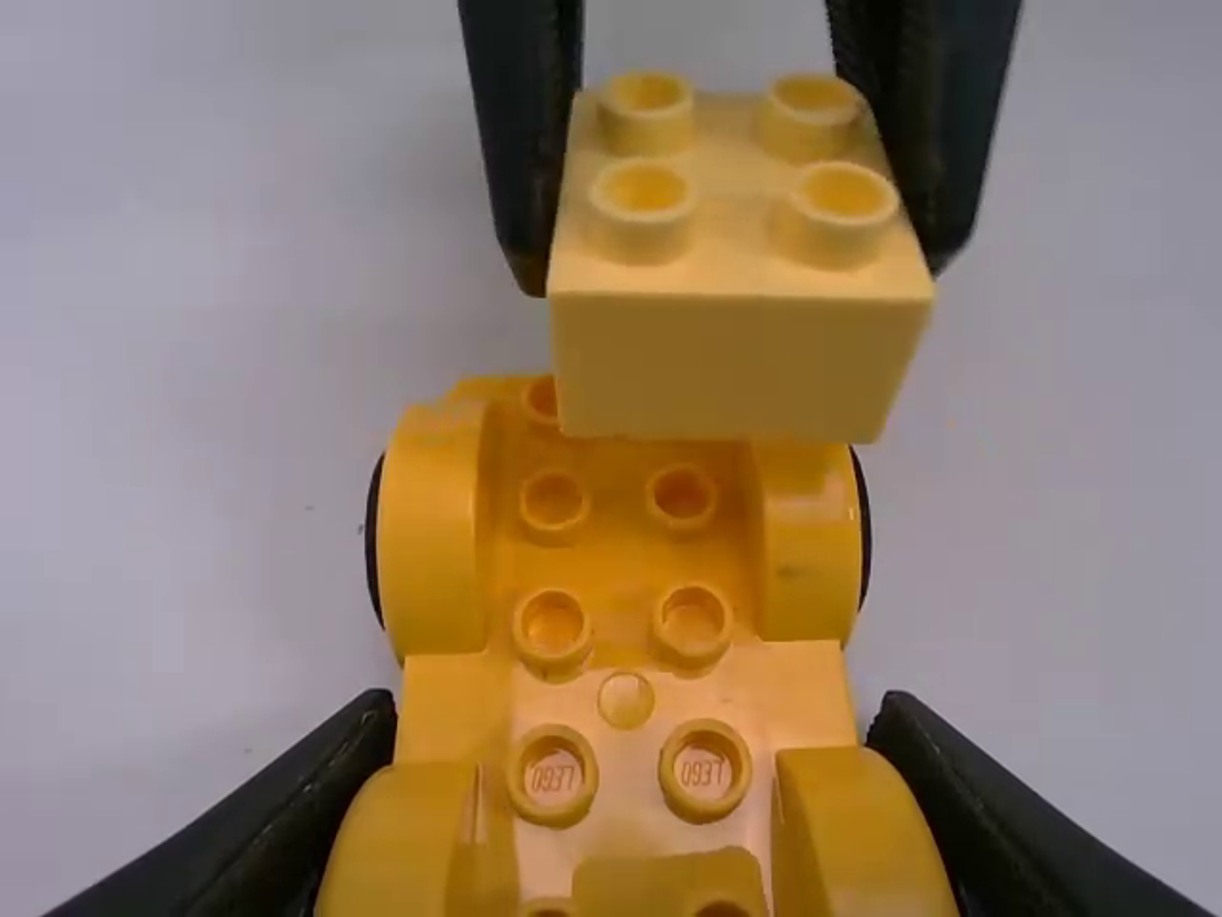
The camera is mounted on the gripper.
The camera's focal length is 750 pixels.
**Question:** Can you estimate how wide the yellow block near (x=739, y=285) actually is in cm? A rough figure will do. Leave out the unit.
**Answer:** 3

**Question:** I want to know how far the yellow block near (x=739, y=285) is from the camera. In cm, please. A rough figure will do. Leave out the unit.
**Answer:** 6

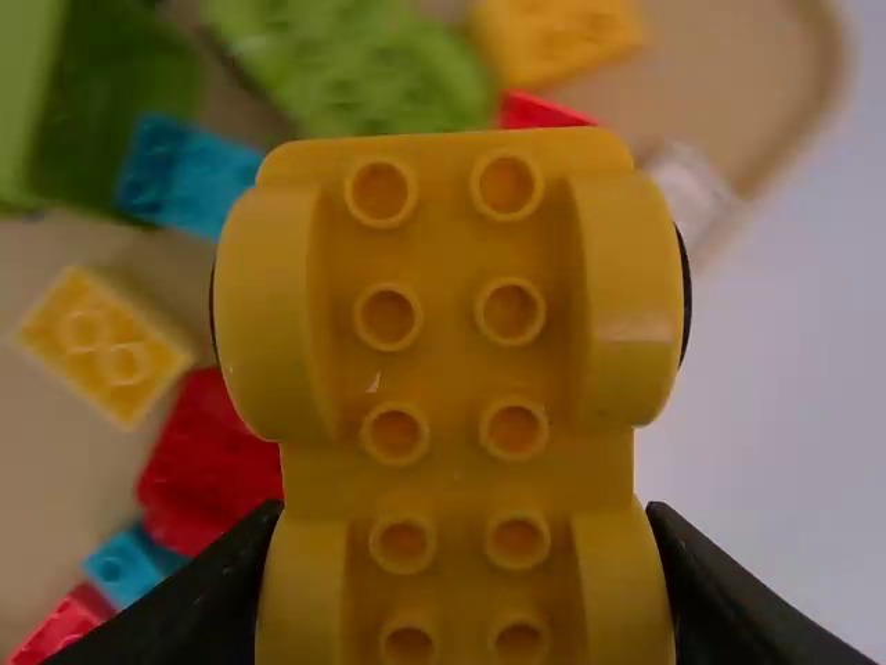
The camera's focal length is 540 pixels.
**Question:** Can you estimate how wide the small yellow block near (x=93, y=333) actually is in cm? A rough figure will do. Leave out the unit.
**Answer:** 5

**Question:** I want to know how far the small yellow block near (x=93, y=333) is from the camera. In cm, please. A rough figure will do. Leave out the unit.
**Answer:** 18

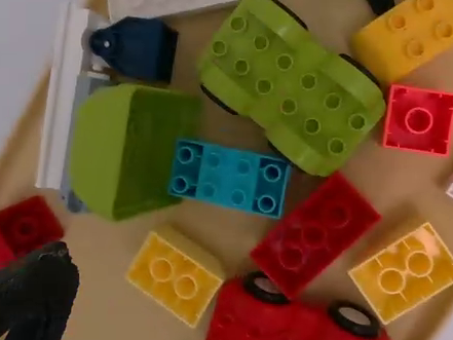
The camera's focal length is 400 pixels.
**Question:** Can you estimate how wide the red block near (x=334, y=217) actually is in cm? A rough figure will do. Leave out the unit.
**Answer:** 3

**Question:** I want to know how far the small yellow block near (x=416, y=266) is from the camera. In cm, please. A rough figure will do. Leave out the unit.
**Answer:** 20

